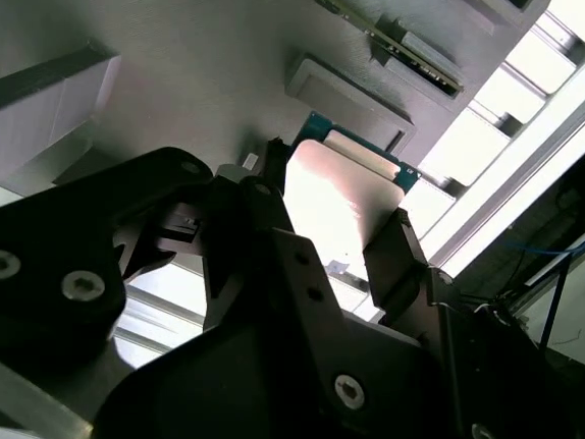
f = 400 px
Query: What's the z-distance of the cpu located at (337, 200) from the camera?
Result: Around 14.4 cm.
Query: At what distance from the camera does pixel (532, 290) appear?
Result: Depth: 109.9 cm.
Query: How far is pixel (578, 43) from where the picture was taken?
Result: It's about 17.1 cm away.
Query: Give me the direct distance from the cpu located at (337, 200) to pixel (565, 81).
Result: roughly 12.5 cm
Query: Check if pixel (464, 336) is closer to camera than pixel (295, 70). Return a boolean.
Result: true
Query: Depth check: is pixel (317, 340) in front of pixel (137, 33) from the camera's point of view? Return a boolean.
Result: true
